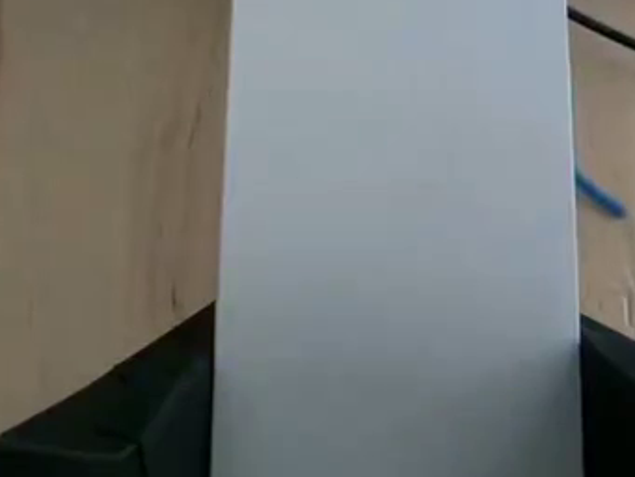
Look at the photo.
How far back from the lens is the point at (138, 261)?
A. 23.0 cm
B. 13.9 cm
B. 13.9 cm
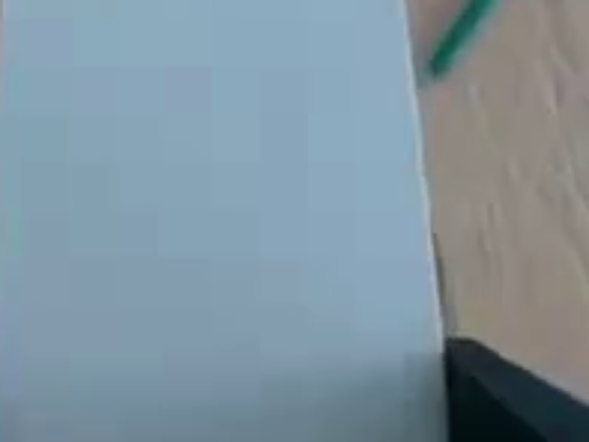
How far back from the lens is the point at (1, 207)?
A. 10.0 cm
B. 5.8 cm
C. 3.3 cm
A. 10.0 cm
